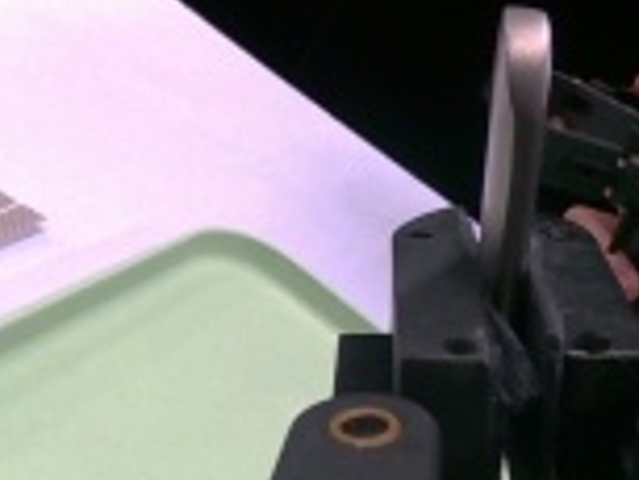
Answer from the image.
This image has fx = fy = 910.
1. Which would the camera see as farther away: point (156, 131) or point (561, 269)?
Point (156, 131)
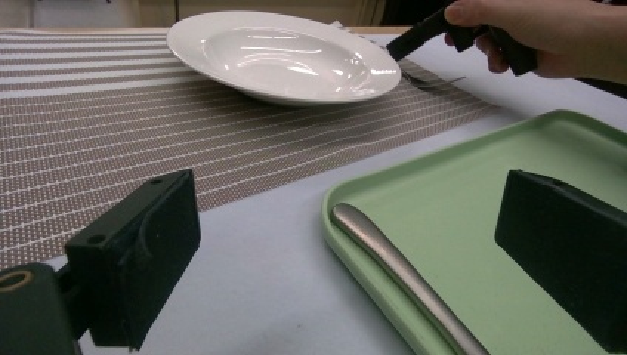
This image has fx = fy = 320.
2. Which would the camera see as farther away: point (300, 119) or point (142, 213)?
Point (300, 119)
